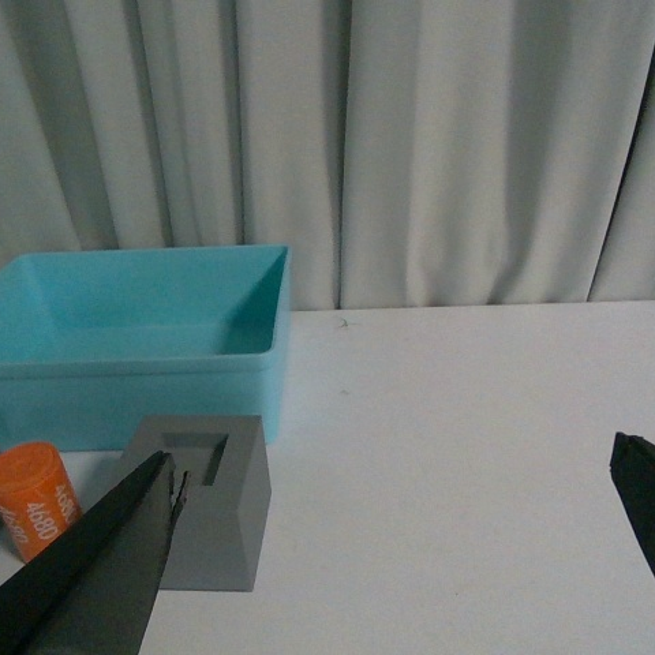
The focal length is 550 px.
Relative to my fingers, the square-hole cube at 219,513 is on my left.
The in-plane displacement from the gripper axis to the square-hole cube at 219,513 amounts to 7 cm left and 19 cm down.
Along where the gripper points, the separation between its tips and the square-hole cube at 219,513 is 15 cm.
